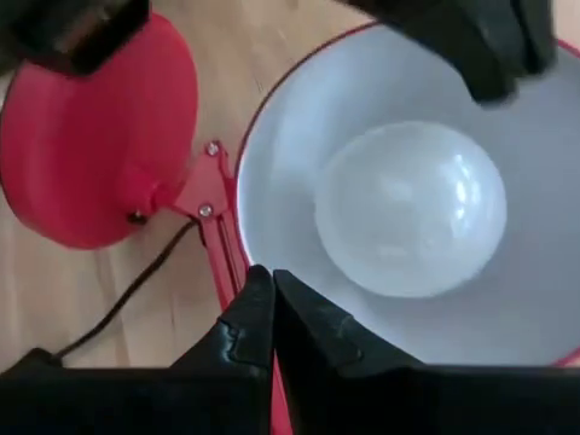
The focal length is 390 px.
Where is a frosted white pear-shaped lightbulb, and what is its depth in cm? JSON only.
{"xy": [411, 195], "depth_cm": 12.8}
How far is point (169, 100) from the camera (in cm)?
24.3
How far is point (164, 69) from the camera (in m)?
0.229
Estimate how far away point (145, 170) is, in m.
0.243
